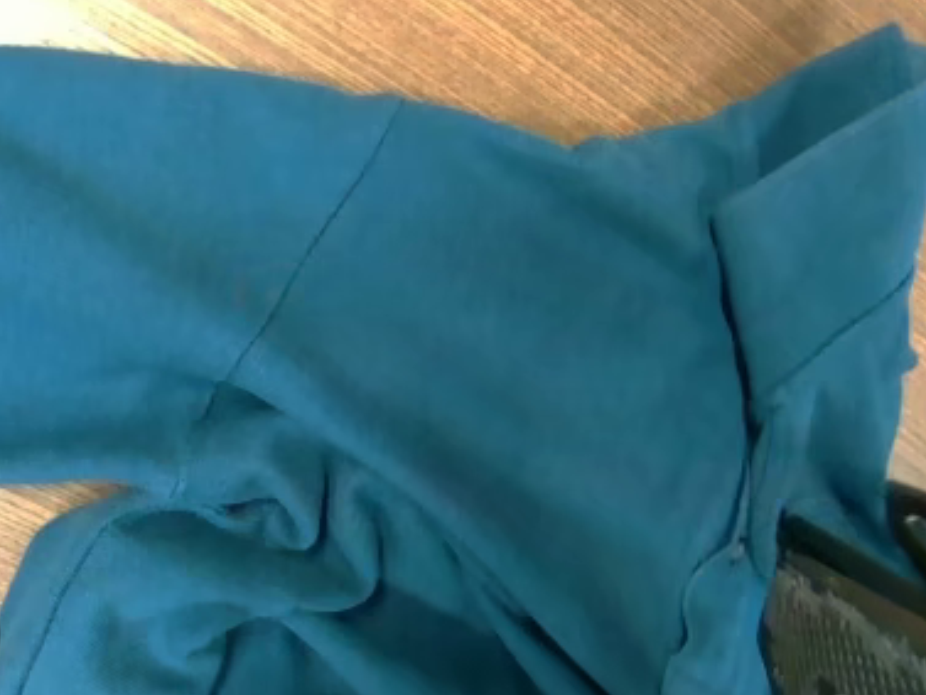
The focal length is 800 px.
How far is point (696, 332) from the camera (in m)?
0.308
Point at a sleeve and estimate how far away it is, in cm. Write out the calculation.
Position in the image: (42, 212)
Edges: (63, 476), (66, 52)
Apparent size = sqrt((66 - 63)^2 + (476 - 52)^2) = 424 px
True size: about 13.3 cm
Distance = focal length * true size / apparent size = 800 * 13.3 / 424 = 25.1 cm
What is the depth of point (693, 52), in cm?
32.7
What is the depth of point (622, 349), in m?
0.301
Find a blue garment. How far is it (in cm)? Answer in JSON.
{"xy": [467, 364], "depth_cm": 28.5}
